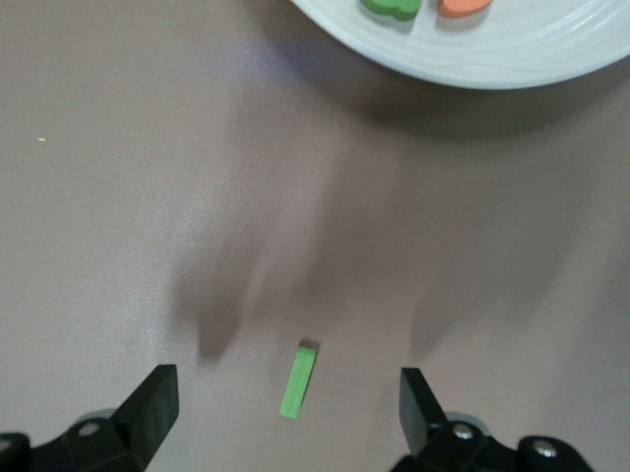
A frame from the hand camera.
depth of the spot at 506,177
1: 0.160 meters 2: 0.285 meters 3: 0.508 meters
1

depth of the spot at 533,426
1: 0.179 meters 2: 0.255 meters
1

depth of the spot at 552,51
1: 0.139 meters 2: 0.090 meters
1

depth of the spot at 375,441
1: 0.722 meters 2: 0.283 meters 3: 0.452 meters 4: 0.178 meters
4

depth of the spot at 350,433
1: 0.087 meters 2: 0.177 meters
2

